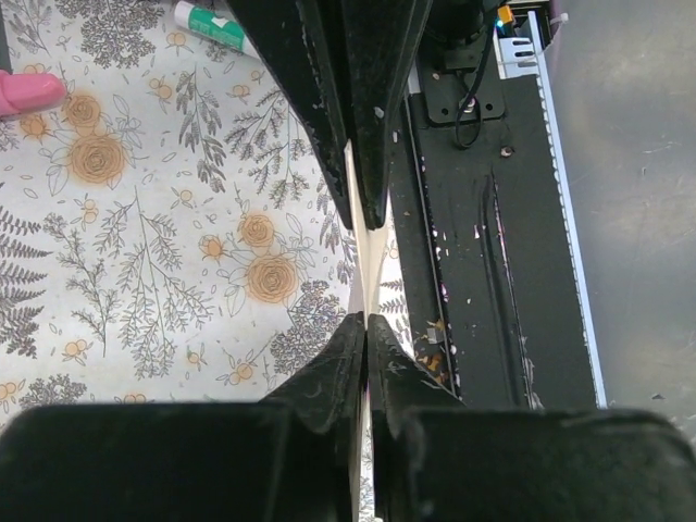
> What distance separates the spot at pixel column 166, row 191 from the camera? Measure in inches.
roughly 15.4 inches
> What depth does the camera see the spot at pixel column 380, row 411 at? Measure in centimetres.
roughly 7.5 centimetres
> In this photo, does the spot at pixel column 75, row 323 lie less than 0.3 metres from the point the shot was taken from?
no
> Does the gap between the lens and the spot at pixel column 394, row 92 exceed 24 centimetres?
no
